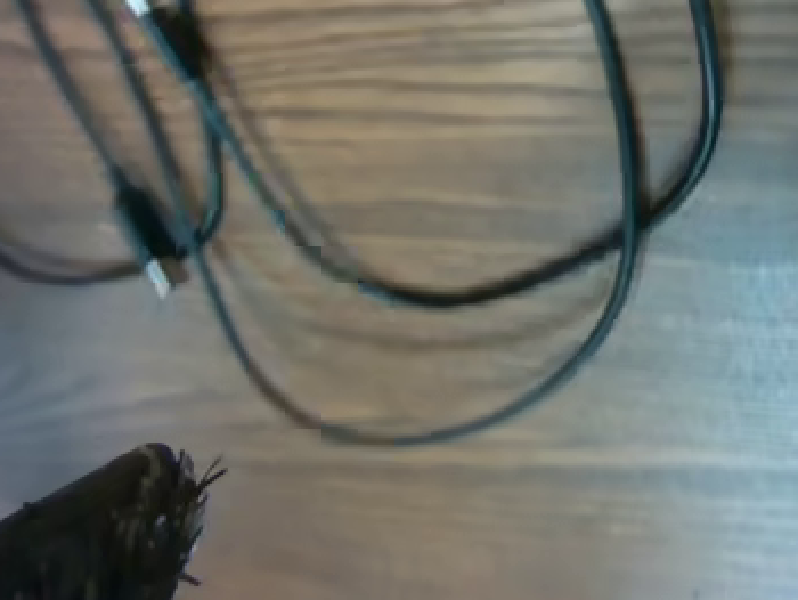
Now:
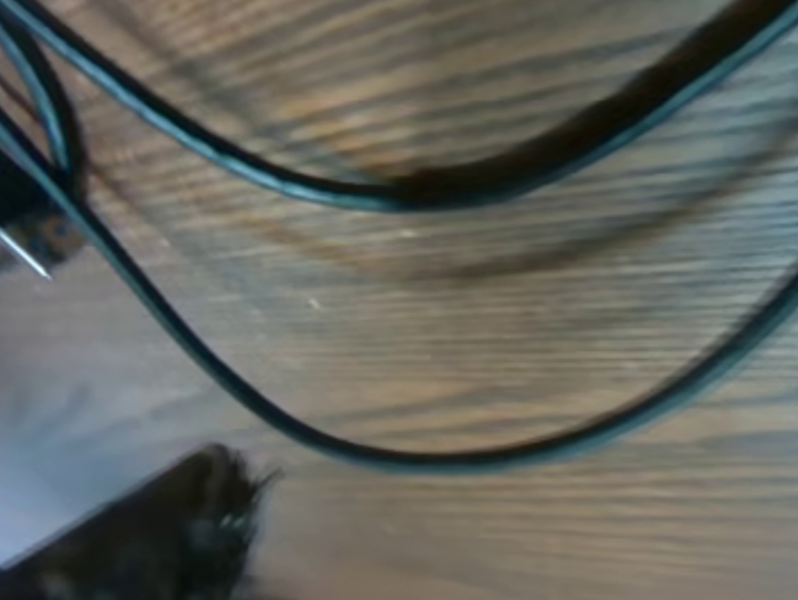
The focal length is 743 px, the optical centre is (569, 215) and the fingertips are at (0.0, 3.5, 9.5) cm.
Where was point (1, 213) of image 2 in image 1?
[158, 254]
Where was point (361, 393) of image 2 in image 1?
[319, 410]
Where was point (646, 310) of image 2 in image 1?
[498, 381]
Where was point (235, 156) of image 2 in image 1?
[316, 258]
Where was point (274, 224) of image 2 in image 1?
[312, 297]
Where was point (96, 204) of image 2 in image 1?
[208, 261]
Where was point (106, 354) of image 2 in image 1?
[136, 355]
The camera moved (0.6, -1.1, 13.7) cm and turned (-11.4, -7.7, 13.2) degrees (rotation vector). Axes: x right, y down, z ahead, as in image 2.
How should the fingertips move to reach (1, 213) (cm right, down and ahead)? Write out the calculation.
In image 1: (158, 254)
Lens distortion: small
Without the rotation = (158, 254) rotated by (11.4, 7.7, -13.2) degrees = (282, 185)
Disparity in x = 282 - 1 = 281 px
Pixels from centre = 282 - 569 = -287 px
Depth = (focal length × move right - pixels from centre × move ahead) / disparity = (743 × 0.6 - (-287) × 13.7) / 281 = (445.8 - (-3931.9)) / 281 = 4377.7 / 281 = 15.6 cm
Right of the camera ≈ -12.1 cm
Down from the camera ≈ -0.1 cm
Offset = (right, down, depth) - fingertips = (-12.1, -0.1, 15.6) - (0.0, 3.5, 9.5) = (-12.1, -3.6, 6.1) cm
If I closed now, would that point be between the fingertips? no
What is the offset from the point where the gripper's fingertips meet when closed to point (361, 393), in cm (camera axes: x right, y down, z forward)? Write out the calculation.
In image 1: (319, 410)
Lens distortion: small
Without the rotation = (319, 410) rotated by (11.4, 7.7, -13.2) degrees = (463, 292)
Disparity in x = 463 - 361 = 102 px
Pixels from centre = 463 - 569 = -106 px
Depth = (focal length × move right - pixels from centre × move ahead) / disparity = (743 × 0.6 - (-106) × 13.7) / 102 = (445.8 - (-1452.2)) / 102 = 1898 / 102 = 18.6 cm
Right of the camera = (x - centre x) × depth / focal length = (361 - 569) × 18.6 / 743 = -5.2 cm
Down from the camera = (y - centre y) × depth / focal length = (393 - 215) × 18.6 / 743 = 4.5 cm
Offset = (right, down, depth) - fingertips = (-5.2, 4.5, 18.6) - (0.0, 3.5, 9.5) = (-5.2, 1.0, 9.1) cm
If I closed now, would that point be between the fingertips? no
